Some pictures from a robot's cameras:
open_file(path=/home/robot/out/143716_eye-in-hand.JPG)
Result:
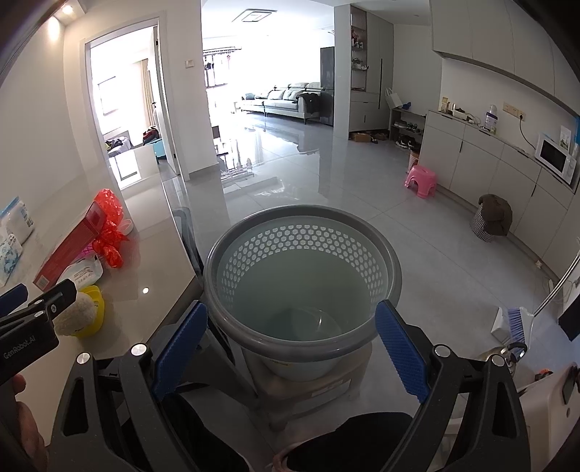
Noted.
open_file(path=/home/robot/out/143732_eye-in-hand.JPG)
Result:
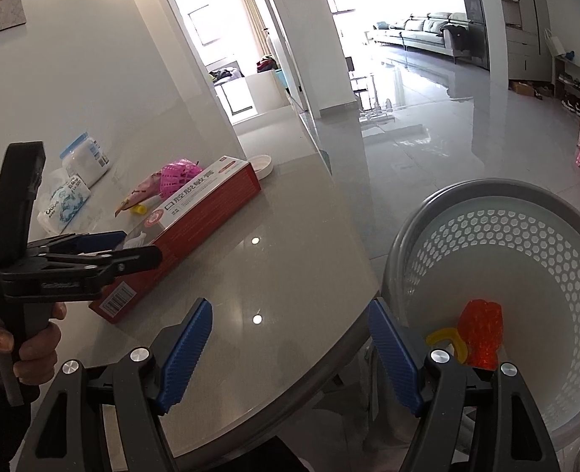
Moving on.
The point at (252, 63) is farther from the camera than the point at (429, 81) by 2.21 m.
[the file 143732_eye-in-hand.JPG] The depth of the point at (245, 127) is 0.44 m.
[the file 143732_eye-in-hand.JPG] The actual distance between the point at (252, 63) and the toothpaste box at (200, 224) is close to 5.75 m.
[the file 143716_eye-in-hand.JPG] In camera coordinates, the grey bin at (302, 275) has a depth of 0.44 m.
